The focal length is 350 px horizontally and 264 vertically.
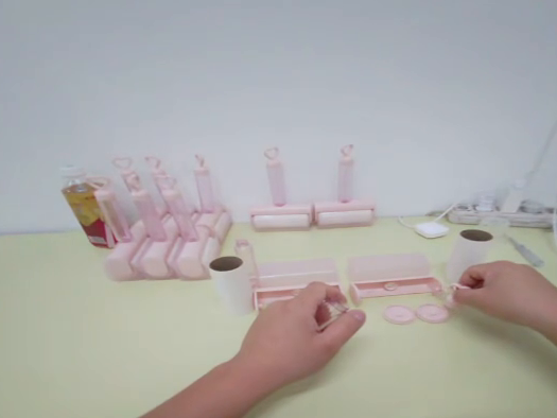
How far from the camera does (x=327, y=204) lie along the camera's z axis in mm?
675

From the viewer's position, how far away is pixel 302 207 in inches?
26.50

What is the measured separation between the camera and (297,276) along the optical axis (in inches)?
18.95

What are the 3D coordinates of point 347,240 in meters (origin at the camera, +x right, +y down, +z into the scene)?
(0.124, 0.071, 0.609)

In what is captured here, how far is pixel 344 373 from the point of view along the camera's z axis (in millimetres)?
322

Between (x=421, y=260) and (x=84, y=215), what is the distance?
57.3cm

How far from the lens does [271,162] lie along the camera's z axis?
0.635 meters

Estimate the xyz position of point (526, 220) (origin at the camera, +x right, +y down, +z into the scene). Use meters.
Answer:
(0.464, 0.023, 0.630)

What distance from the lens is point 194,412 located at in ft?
0.715

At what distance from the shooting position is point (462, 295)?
0.358m

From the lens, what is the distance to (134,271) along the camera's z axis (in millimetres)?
531

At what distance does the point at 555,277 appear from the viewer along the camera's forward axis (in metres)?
0.459

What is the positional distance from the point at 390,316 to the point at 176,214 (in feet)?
1.207

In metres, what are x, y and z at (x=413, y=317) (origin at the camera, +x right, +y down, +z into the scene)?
(0.168, 0.175, 0.393)
